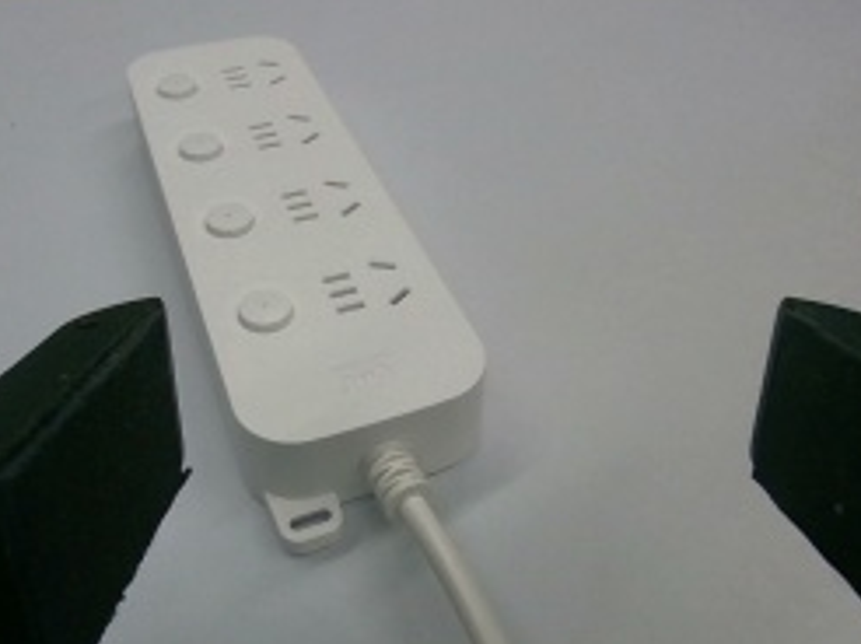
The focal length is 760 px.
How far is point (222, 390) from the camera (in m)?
0.197
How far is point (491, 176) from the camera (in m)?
0.303
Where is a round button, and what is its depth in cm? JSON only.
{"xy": [264, 313], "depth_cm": 20.4}
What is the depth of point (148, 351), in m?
0.093
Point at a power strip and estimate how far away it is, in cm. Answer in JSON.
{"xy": [348, 348], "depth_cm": 19.9}
